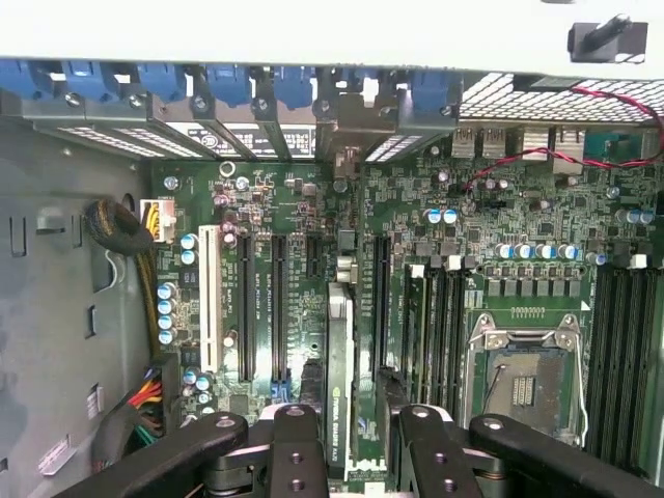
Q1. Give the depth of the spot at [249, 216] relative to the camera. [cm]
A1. I'd say 24.5cm.

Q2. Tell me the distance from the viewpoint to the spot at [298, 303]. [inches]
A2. Close to 9.9in.

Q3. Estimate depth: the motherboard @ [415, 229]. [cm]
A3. The motherboard @ [415, 229] sits about 24.9cm away.

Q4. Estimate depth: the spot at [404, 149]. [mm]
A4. Maybe 192mm.

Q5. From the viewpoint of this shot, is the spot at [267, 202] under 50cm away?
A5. yep

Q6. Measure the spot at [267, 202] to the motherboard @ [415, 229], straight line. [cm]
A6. approx 9.1cm

